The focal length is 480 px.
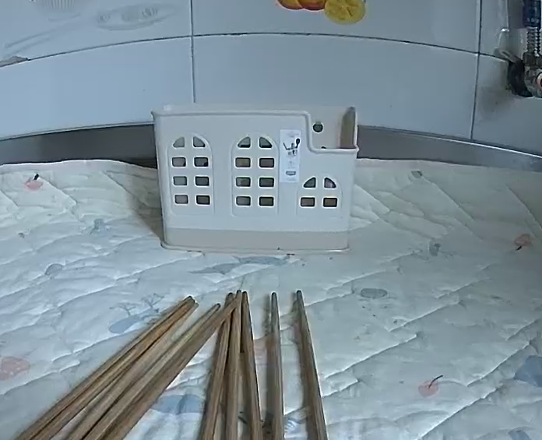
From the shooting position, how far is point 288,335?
13.47 inches

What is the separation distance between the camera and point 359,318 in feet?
1.189

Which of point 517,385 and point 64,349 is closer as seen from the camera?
point 517,385

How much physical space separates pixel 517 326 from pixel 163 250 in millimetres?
343

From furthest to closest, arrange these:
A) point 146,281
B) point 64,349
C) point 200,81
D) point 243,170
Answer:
point 200,81, point 243,170, point 146,281, point 64,349

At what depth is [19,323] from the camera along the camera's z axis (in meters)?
0.350

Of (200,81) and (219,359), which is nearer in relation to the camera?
(219,359)

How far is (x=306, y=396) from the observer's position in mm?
276

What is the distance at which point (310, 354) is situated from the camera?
308 mm

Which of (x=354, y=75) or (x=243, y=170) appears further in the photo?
(x=354, y=75)

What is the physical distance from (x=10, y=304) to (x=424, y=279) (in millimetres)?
380

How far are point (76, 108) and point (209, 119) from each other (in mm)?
260

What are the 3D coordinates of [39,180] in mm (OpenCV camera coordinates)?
(-304, -68, 591)

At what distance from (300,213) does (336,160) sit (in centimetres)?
6.3

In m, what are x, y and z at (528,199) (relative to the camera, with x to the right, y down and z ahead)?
(0.301, -0.041, 0.513)

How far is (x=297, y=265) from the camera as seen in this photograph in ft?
1.481

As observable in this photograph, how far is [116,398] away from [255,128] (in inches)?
10.57

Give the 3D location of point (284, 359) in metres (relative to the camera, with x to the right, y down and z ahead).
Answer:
(0.009, 0.093, 0.313)

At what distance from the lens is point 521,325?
1.174 ft

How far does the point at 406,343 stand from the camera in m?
0.331

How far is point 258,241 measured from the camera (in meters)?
0.477

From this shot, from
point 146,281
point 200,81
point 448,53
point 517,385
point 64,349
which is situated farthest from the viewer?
point 200,81

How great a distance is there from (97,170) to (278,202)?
0.840ft
